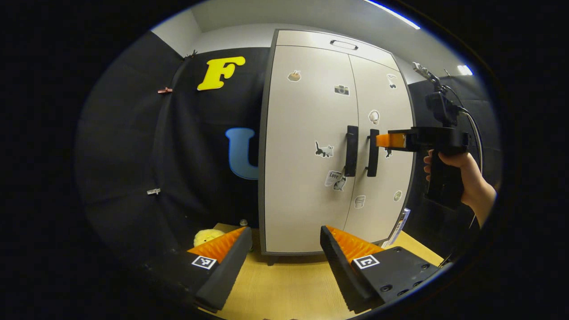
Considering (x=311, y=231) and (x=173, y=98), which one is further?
(x=173, y=98)

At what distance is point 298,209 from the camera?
390 mm

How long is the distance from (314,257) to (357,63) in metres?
0.92

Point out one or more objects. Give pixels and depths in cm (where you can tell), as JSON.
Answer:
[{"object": "off-white double-door shoe cabinet", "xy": [312, 177], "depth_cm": 37.9}, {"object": "pale wooden table", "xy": [285, 285]}]

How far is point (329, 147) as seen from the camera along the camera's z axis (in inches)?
14.52

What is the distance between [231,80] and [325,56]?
1.973 ft

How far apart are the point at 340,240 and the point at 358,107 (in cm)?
39.6

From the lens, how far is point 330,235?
0.388ft

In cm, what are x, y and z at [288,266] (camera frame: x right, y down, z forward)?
(1.9, 51.7, 45.3)

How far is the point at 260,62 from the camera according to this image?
699mm

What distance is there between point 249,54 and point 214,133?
2.123 ft

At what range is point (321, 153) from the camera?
37.1 cm

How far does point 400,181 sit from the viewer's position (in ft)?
1.22

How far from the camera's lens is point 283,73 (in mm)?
349

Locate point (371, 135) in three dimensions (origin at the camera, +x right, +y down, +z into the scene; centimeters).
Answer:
(23.3, -7.5, 33.0)

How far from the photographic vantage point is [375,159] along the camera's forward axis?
0.33 meters

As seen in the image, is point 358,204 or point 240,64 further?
point 240,64

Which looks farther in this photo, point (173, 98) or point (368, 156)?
point (173, 98)
